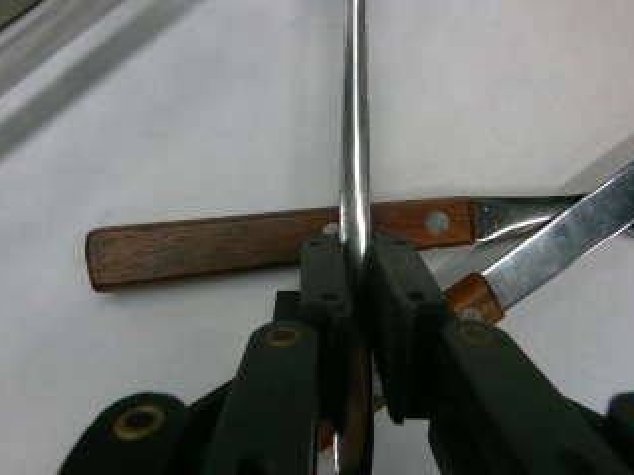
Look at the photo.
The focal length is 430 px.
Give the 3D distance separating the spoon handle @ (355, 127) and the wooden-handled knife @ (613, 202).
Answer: About 74 mm.
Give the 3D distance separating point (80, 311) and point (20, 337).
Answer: About 16 mm.
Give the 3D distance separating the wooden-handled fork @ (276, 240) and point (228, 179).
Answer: About 22 mm.
